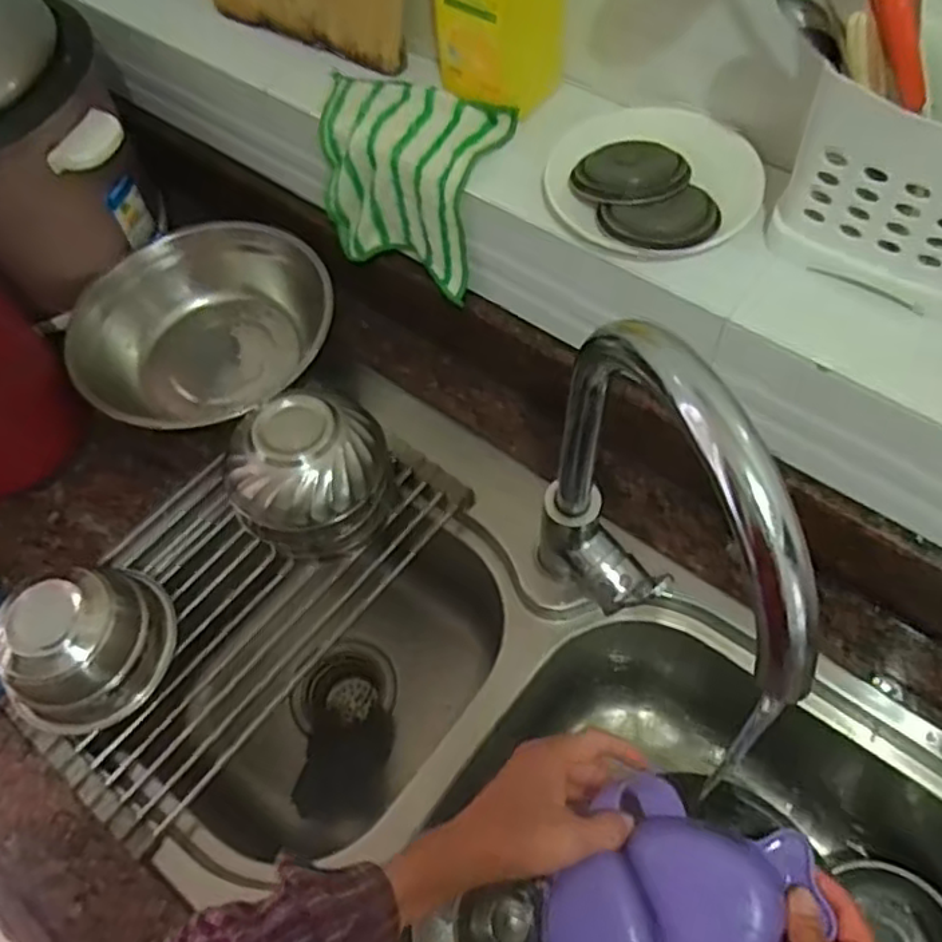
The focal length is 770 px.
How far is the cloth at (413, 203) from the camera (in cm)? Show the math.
Endpoints: (410, 82), (354, 262)
True span ≈ 16.0 cm
Apparent span = √((410 − 354)² + (262 − 82)²) = 189 px
Distance from the camera = focal length × true span ÷ apparent span = 770 × 16.0 ÷ 189 = 65.2 cm
